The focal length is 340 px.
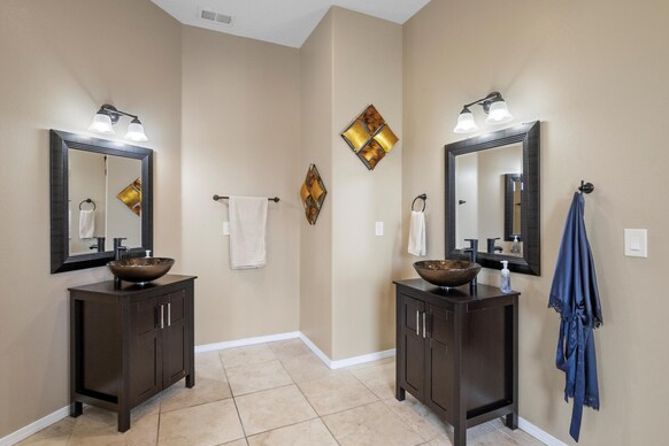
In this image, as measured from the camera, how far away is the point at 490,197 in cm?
240

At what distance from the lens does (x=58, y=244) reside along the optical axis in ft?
7.21

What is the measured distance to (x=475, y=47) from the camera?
2456 mm

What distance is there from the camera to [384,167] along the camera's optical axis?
124 inches

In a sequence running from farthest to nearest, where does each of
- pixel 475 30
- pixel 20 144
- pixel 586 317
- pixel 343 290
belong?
pixel 343 290 → pixel 475 30 → pixel 20 144 → pixel 586 317

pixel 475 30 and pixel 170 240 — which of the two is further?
pixel 170 240

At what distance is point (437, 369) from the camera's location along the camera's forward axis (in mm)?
2120

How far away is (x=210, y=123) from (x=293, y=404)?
257 centimetres

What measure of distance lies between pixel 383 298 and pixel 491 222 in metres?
1.22

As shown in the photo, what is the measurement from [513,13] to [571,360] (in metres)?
2.05

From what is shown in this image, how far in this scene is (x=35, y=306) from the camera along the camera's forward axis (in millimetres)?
2104

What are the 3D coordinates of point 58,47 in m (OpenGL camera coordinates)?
(-1.82, 1.15, -2.22)

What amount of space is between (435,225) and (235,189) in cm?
194

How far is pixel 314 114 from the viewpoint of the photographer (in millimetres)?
3319

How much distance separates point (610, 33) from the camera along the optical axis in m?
1.71

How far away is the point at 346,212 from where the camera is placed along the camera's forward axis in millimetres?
2990

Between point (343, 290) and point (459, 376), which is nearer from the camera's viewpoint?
point (459, 376)

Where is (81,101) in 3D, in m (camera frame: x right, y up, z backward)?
(-1.76, 0.84, -2.36)

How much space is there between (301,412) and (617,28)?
280cm

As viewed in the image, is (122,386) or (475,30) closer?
(122,386)

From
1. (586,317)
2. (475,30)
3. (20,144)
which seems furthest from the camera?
(475,30)

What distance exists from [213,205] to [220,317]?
1108 mm

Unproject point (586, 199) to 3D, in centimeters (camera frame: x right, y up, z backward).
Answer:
(132, 12, -182)
